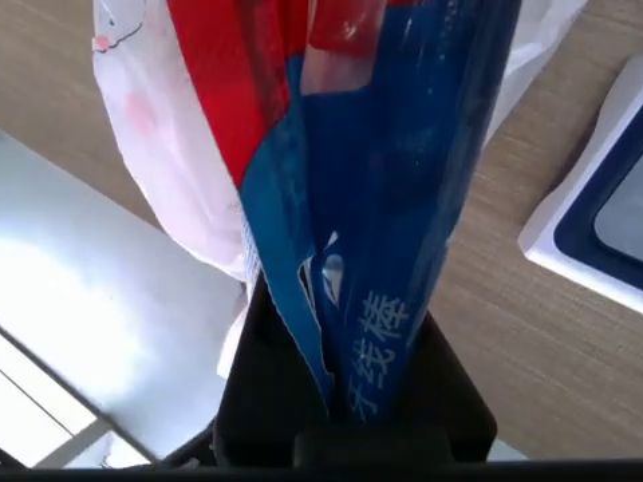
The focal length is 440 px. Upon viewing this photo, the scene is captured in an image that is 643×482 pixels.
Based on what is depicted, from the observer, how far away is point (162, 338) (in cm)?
146.4

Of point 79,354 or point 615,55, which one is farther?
point 79,354

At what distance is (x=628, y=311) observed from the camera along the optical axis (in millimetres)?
253

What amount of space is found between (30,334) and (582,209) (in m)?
2.071

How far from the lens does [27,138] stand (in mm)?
416

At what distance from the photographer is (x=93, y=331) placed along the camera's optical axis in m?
1.583

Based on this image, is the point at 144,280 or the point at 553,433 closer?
the point at 553,433

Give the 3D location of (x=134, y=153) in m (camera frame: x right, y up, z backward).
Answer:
(-0.111, 0.052, -0.252)

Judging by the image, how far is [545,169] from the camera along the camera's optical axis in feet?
0.826

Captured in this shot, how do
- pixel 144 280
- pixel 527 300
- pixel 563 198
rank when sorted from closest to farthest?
pixel 563 198 < pixel 527 300 < pixel 144 280

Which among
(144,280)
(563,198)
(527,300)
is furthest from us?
(144,280)

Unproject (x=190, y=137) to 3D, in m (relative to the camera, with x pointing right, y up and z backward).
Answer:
(-0.078, 0.062, -0.254)

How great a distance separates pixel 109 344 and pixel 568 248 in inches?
66.01

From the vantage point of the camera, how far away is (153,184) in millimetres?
249

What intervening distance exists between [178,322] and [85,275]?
1.417 feet

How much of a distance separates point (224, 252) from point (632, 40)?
0.229m

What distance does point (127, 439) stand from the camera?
5.351 feet

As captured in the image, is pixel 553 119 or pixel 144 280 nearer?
pixel 553 119

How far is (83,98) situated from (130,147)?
0.563 ft

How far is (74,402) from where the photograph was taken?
5.658 feet

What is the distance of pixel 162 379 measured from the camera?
1.508 meters

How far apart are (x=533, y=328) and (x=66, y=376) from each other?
6.276 feet

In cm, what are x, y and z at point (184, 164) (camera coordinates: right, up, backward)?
(-8.0, 4.5, -25.1)
